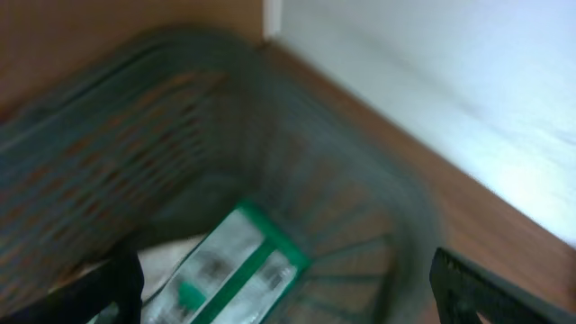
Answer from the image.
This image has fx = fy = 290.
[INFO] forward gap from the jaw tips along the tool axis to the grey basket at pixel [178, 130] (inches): 9.3
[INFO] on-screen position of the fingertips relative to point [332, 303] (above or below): above
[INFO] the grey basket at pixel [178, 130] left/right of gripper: left
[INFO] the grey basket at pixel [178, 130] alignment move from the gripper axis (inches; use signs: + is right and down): [-4.8, 1.5]
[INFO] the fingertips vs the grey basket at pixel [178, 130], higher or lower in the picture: lower
